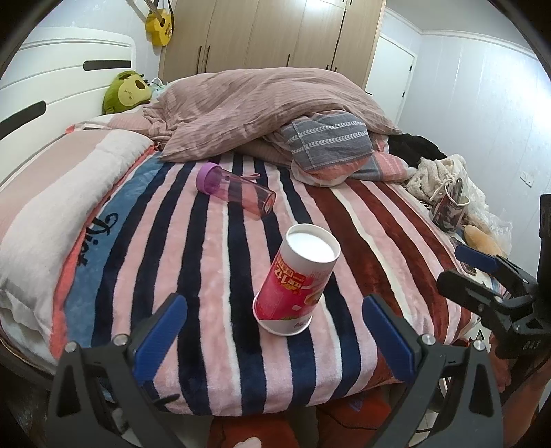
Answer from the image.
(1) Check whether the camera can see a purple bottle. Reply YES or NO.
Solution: YES
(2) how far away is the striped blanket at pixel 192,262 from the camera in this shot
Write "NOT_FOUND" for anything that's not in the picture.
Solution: 297 mm
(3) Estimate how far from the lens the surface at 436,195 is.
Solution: 580 mm
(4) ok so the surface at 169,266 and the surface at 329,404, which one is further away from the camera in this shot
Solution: The surface at 329,404
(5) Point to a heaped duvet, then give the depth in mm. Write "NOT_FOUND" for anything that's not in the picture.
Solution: 262,107, 550 mm
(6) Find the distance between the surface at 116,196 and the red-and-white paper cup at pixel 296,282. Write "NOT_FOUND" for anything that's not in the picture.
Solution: 424 mm
